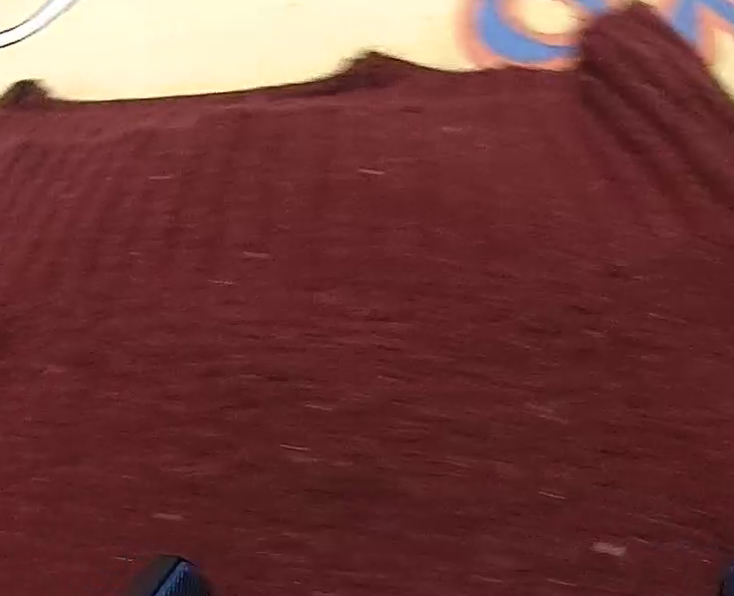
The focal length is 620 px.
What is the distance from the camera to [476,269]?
0.517 feet

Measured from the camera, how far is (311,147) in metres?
0.196

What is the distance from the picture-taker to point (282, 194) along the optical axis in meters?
0.184

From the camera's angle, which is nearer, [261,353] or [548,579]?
[548,579]

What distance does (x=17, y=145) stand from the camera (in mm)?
233

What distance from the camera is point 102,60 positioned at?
310 mm

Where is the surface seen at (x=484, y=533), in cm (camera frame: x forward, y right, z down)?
(11.8, 2.3, 4.8)

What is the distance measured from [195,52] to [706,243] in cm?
25.3

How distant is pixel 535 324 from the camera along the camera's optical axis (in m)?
0.145

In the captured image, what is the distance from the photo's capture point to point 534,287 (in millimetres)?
151

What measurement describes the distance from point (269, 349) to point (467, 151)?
0.086 meters

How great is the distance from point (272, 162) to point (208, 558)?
12.1cm

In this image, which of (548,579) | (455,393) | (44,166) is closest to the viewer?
(548,579)

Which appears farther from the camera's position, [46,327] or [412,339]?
[46,327]

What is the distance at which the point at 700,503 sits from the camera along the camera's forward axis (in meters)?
0.112

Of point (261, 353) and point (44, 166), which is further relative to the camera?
point (44, 166)

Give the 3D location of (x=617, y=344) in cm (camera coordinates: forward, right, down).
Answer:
(13.8, 5.9, 1.0)

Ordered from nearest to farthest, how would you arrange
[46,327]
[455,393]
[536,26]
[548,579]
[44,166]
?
[548,579] → [455,393] → [46,327] → [44,166] → [536,26]

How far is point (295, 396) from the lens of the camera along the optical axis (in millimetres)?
144

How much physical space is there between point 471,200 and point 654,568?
109 millimetres

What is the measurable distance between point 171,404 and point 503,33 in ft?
0.709

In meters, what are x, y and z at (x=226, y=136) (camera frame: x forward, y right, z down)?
(0.207, -0.049, -0.056)

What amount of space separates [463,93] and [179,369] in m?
0.131
